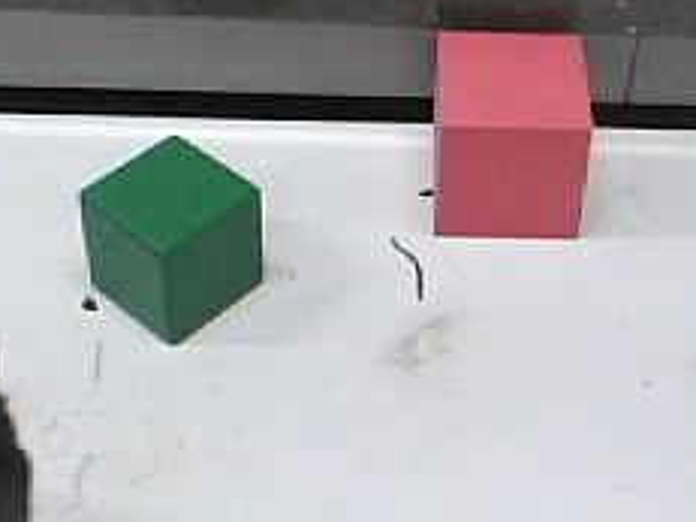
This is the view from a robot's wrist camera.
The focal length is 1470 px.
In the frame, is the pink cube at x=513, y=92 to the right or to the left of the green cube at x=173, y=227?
Right
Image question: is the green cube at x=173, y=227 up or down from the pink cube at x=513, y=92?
Down
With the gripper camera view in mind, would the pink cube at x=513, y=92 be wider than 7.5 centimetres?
No
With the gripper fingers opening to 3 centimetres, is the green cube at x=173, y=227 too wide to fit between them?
Yes
